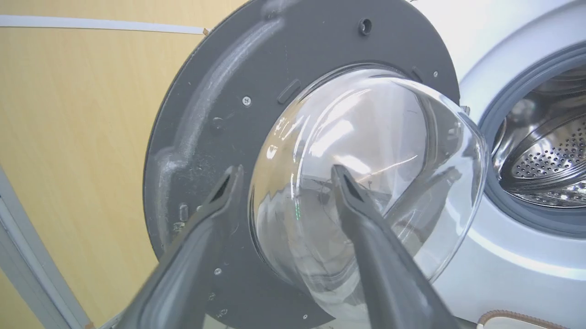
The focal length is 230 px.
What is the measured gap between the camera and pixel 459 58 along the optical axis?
362mm

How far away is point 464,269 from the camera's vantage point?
0.48 metres

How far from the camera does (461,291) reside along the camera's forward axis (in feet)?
1.64

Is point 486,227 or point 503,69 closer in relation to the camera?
point 503,69

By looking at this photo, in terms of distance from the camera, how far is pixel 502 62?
1.136 feet

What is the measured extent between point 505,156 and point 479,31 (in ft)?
0.78

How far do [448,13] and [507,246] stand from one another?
46.6 cm

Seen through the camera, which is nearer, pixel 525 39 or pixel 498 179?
pixel 525 39

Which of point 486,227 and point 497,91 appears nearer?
point 497,91

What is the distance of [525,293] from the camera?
428 mm

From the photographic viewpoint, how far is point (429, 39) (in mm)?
263

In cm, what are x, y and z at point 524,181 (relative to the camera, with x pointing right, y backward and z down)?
(45.4, -40.9, 4.5)

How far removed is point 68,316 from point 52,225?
0.20m

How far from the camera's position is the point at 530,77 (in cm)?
33.3

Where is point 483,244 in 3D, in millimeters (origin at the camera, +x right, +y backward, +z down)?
(401, -445, 178)

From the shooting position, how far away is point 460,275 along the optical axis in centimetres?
48.9

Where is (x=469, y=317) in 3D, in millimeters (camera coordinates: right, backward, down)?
(436, -514, 388)

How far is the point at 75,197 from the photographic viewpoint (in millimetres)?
370

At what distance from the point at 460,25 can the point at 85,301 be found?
2.761 ft

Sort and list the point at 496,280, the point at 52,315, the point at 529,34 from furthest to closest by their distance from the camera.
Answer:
1. the point at 496,280
2. the point at 52,315
3. the point at 529,34

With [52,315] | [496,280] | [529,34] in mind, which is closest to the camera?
[529,34]

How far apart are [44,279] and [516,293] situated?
0.92 metres

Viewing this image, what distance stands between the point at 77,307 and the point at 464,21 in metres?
0.86
